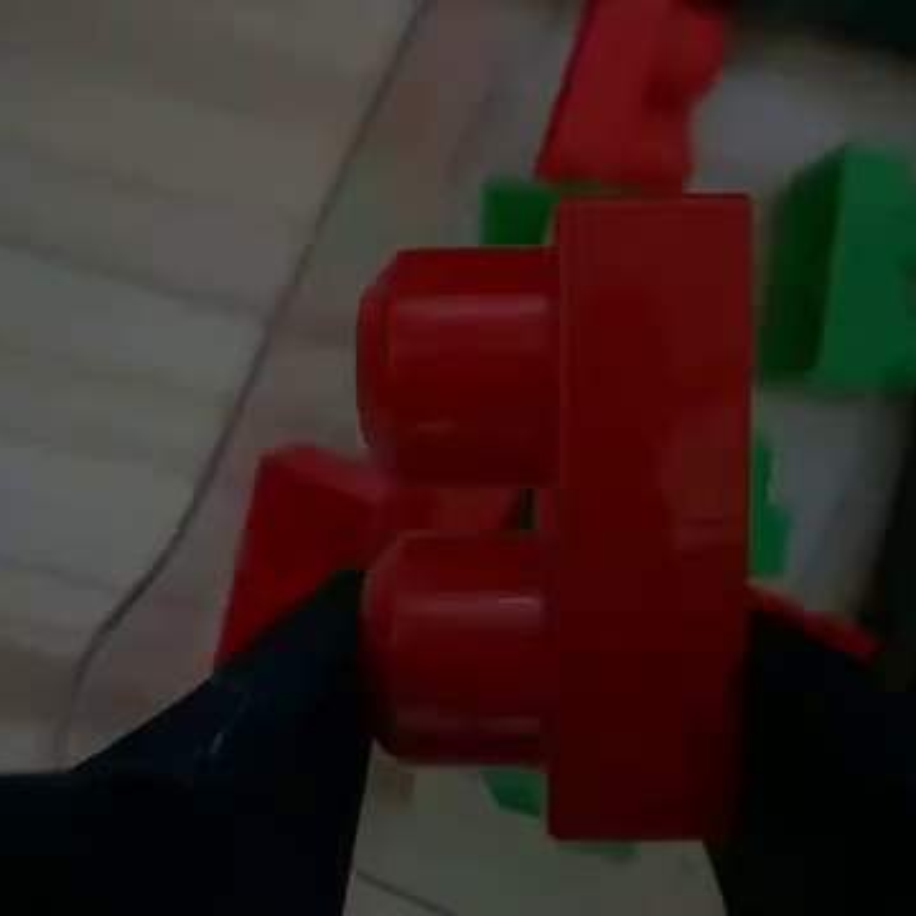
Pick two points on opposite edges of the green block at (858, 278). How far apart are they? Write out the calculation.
Real size ≈ 6.7 cm
Endpoints: (843, 393), (875, 151)
Apparent size = √((875 − 843)² + (393 − 151)²) = 244 px
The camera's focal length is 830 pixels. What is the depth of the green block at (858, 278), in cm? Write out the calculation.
Depth = focal length × real size / apparent size = 830 × 6.7 / 244 = 22.8 cm
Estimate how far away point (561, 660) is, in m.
0.08
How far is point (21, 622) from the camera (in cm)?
25.2
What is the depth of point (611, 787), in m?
0.08
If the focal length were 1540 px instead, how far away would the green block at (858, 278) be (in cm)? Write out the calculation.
Depth = focal length × real size / apparent size = 1540 × 6.7 / 244 = 42.3 cm
